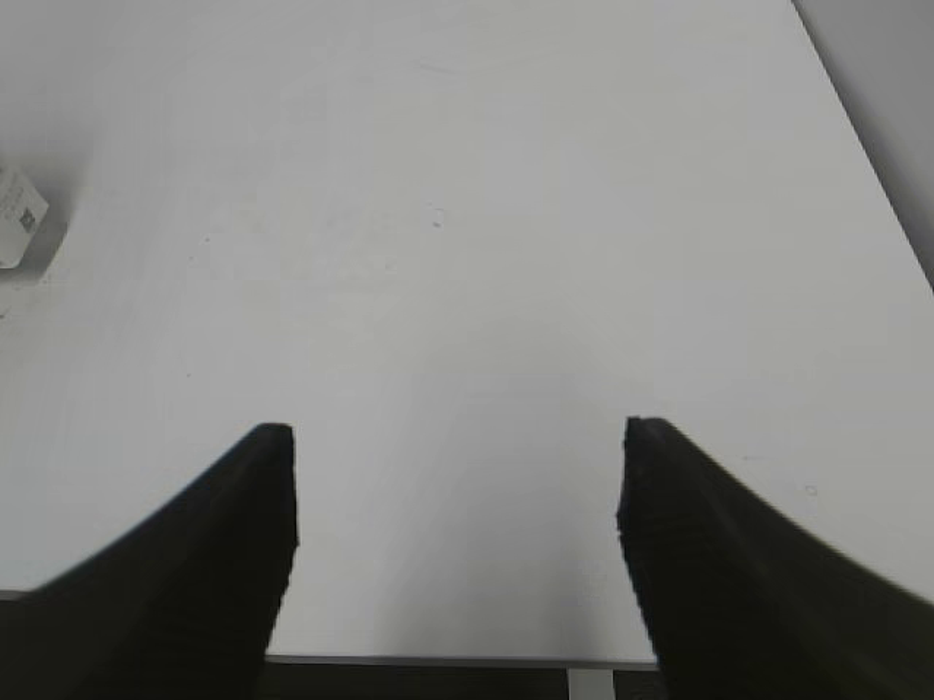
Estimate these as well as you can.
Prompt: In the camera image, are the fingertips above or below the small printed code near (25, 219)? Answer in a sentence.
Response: The fingertips appear below the small printed code near (25, 219) in the camera image.

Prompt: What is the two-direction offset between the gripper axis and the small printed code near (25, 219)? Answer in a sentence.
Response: Move 9.9 inches to the left and 1.8 inches down.

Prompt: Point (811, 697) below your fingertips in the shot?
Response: Yes.

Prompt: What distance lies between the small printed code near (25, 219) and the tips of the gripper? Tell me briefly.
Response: Roughly 16.1 inches.

